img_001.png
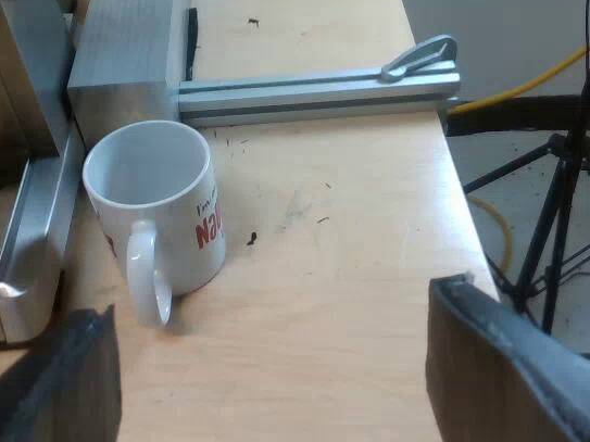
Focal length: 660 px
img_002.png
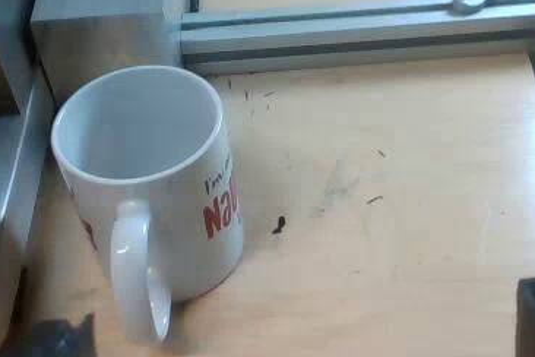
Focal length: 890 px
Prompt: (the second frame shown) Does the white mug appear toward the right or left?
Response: left

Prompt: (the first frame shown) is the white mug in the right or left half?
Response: left

